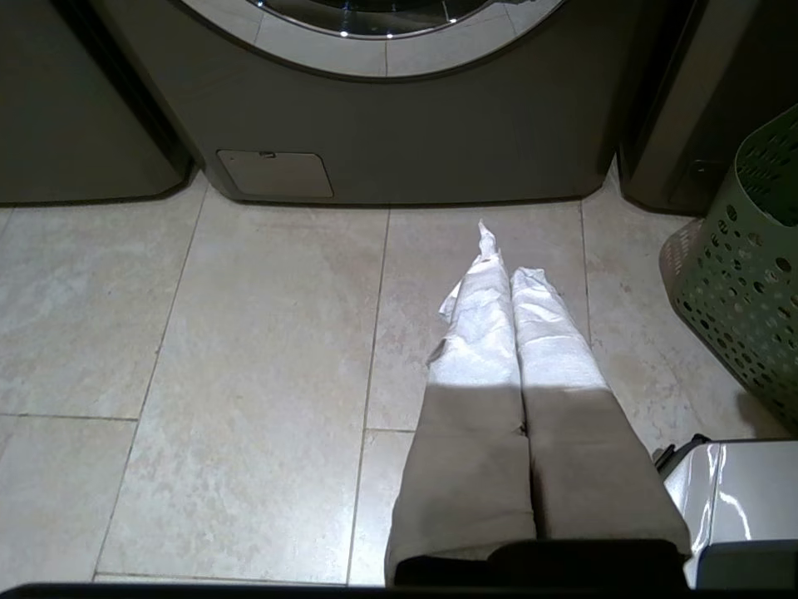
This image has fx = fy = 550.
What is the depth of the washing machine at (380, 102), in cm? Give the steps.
Real size ≈ 64.3 cm
Edges: (157, 102), (631, 102)
Size in the image = 631 - 157 = 474 px
Depth = focal length * real size / size in the image = 550 * 64.3 / 474 = 74.6 cm
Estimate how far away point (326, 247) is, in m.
0.902
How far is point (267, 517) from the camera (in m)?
0.729
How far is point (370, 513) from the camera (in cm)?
73.1
